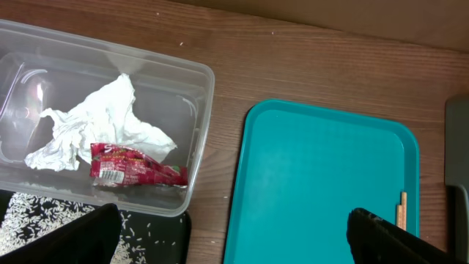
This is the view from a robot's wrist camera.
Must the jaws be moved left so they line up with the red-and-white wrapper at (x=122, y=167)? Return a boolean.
true
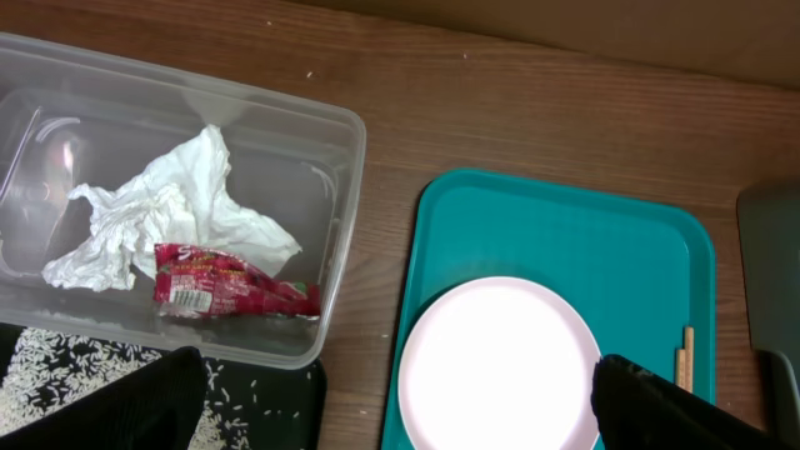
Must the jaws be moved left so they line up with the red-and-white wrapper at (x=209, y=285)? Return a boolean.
true
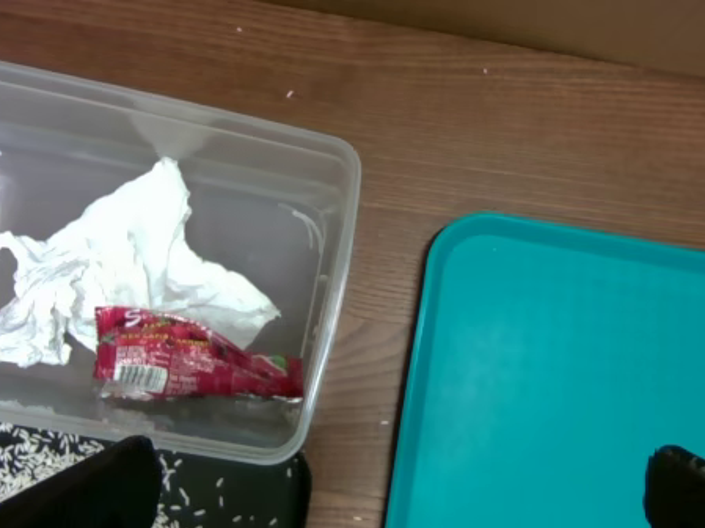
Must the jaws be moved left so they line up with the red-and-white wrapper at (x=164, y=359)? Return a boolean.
true
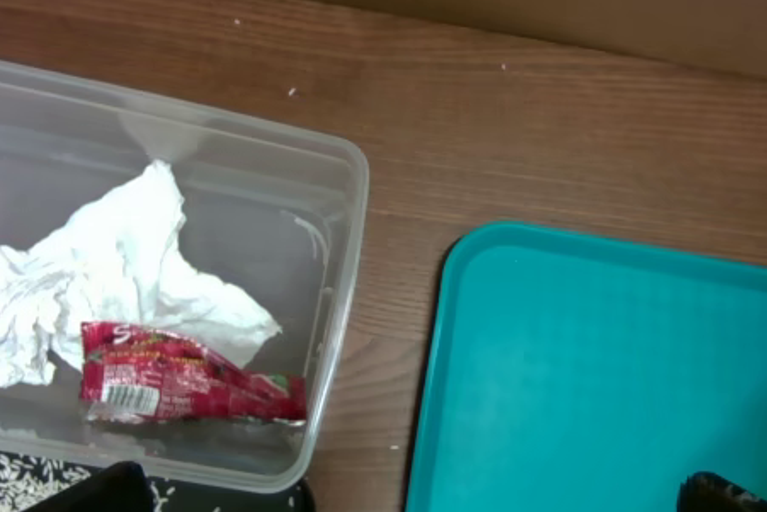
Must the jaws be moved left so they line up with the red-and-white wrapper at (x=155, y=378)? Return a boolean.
true
